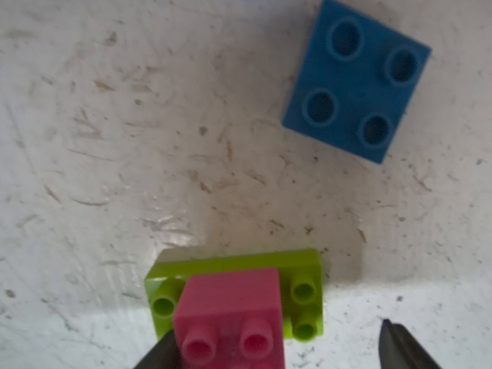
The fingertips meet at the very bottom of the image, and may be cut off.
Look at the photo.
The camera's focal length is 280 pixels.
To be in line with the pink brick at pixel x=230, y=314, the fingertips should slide 1.5 cm to the left.
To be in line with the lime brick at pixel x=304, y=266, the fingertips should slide 0.7 cm to the right.
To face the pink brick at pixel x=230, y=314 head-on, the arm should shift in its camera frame up.
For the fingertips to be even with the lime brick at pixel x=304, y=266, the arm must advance 1.4 cm.
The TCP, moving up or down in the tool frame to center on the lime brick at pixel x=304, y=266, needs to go 2.0 cm up.
